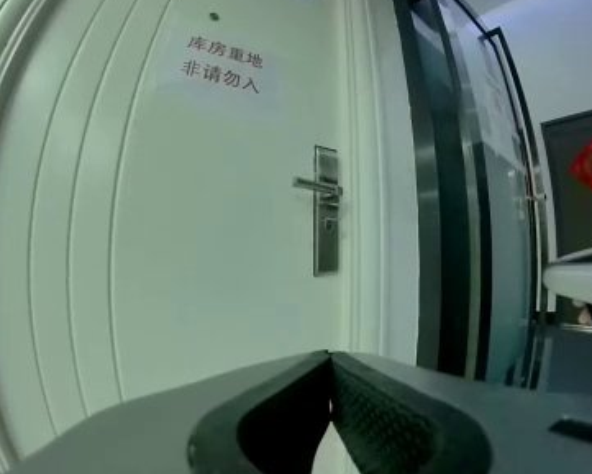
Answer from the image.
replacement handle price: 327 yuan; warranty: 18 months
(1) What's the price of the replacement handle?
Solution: 327 yuan
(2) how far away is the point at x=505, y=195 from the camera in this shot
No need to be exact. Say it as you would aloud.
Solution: Seventy-nine centimetres
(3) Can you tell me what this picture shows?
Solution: It shows a closed pale door with a silver lever handle and red Chinese lettering, with dark-framed glass to its right and dark gripper fingers in the foreground.
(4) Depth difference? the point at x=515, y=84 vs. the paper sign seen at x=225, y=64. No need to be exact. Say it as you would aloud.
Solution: Forty-five centimetres
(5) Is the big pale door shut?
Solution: Yes, the pale door is closed.
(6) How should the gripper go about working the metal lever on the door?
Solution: Hook or grip the lever near its free end, away from the pivot, and press it down gently before moving the door.
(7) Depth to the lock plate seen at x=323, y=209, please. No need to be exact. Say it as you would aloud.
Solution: Sixty-two centimetres
